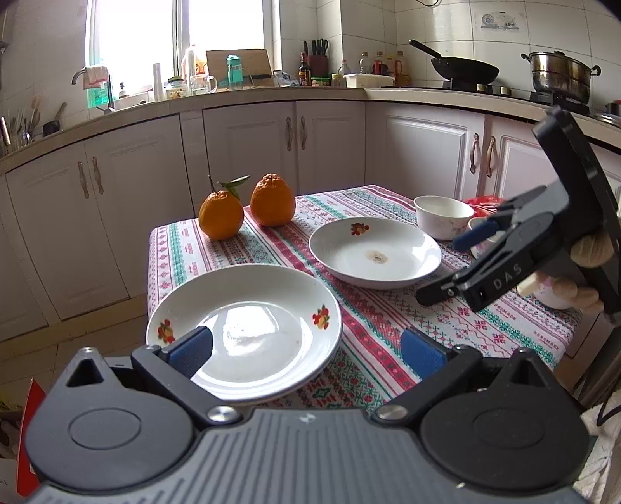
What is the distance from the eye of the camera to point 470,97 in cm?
72.8

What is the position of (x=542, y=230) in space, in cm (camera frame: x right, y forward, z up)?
(14.5, 13.5, 1.8)

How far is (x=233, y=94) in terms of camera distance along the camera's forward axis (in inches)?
36.03

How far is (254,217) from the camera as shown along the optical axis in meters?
0.509

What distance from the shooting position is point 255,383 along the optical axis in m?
0.228

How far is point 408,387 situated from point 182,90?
1.463 m

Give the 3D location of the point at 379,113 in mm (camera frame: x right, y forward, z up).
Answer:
(327, 1178, 674)

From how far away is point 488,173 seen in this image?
2.712ft

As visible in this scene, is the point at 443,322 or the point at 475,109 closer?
the point at 443,322

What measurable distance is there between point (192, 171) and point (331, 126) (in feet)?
2.099

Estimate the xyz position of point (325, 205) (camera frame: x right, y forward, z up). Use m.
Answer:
(0.039, 0.621, 0.119)

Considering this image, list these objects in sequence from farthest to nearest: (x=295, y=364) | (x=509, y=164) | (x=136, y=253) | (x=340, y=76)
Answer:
(x=340, y=76) → (x=136, y=253) → (x=509, y=164) → (x=295, y=364)

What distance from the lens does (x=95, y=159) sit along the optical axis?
0.779 m

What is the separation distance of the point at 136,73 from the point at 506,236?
1720mm

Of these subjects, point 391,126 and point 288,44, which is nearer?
point 391,126

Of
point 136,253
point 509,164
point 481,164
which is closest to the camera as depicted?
point 509,164

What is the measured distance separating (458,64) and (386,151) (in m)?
0.535

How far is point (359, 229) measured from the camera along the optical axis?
18.16 inches

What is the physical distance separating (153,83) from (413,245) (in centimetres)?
144.3

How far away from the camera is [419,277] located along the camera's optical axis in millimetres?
319

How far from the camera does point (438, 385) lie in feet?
0.225

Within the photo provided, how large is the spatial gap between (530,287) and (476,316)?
0.386 ft
